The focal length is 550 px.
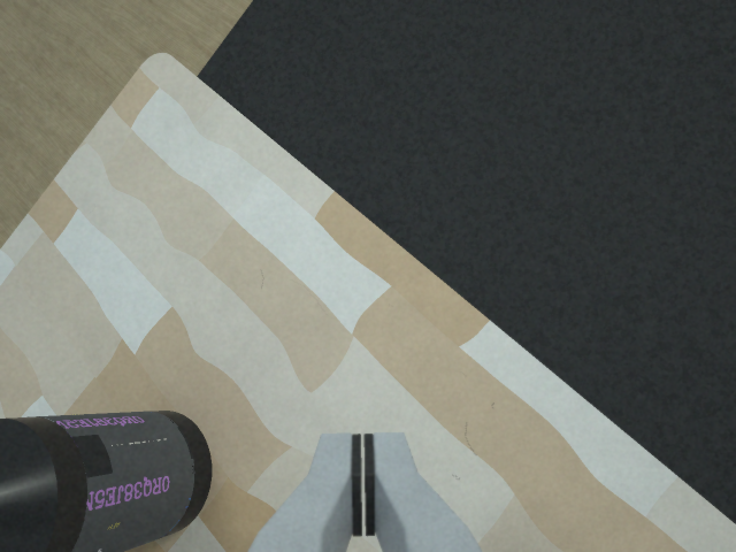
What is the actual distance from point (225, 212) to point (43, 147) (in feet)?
3.989

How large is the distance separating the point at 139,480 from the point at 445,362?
148 mm

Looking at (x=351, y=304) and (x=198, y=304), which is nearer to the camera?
(x=351, y=304)

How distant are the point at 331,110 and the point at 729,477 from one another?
0.257m

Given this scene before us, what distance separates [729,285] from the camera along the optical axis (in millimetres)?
231

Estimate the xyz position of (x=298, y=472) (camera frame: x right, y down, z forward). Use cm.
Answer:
(-3.5, 9.9, 27.9)

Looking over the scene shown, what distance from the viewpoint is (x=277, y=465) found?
0.284m

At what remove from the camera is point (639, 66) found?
0.856ft

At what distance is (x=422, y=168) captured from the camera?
11.36 inches

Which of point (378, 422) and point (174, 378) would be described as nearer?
point (378, 422)

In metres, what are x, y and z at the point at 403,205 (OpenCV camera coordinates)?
(0.018, -0.037, 0.288)

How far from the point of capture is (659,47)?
10.21 inches

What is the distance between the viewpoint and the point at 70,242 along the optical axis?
36.3 centimetres

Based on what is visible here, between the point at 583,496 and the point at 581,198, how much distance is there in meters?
0.132

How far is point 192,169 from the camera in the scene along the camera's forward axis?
13.38 inches

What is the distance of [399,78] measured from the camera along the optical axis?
30.3 cm

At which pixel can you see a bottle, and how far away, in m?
(99, 480), 0.227 m

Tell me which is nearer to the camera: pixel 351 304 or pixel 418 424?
pixel 418 424
